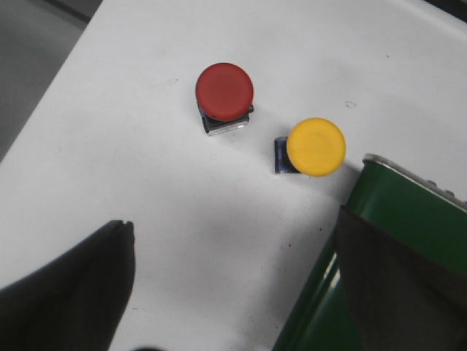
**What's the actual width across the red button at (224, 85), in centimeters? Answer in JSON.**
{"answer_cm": 3.8}

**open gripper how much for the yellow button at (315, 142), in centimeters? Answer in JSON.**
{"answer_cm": 3.8}

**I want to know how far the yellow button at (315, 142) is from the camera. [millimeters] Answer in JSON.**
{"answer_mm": 235}

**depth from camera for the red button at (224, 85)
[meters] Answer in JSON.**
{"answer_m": 0.236}

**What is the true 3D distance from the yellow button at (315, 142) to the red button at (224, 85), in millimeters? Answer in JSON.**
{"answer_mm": 71}

